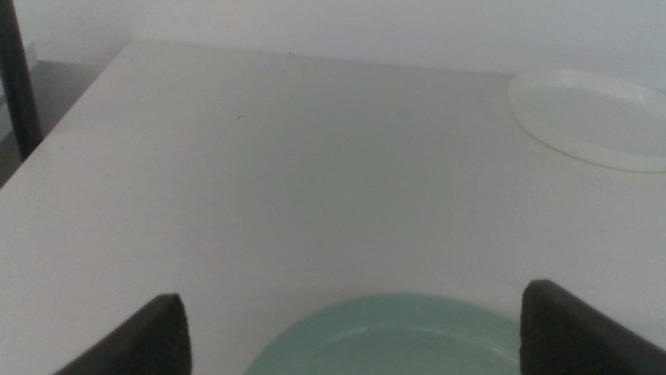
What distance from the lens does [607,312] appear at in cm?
32.6

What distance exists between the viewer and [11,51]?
35.2cm

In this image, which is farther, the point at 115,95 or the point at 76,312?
the point at 115,95

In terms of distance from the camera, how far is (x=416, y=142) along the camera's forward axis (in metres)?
0.491

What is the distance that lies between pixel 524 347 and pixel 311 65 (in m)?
0.532

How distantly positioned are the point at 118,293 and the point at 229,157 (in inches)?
6.10

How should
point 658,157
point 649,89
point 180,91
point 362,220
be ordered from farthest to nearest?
point 649,89 → point 180,91 → point 658,157 → point 362,220

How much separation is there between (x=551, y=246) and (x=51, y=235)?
0.329 m

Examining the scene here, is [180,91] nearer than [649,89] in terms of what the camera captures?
Yes

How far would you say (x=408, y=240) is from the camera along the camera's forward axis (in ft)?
1.228

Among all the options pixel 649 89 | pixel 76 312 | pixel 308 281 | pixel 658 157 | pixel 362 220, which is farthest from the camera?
pixel 649 89

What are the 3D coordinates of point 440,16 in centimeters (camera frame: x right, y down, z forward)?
(11.7, -18.5, 59.1)

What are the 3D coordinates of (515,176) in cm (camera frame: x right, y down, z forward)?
(15.4, -0.9, 45.9)

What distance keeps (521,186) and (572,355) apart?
372 mm

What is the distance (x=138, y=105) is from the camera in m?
0.490

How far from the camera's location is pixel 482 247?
0.374 m

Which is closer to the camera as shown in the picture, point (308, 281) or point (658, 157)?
point (308, 281)

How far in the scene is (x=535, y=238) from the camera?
38.7cm

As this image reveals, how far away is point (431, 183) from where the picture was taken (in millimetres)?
436

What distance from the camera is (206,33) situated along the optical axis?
0.605 meters

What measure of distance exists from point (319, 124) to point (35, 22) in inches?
13.93

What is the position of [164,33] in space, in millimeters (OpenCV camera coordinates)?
(-185, -170, 607)

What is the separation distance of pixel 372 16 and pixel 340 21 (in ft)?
0.113
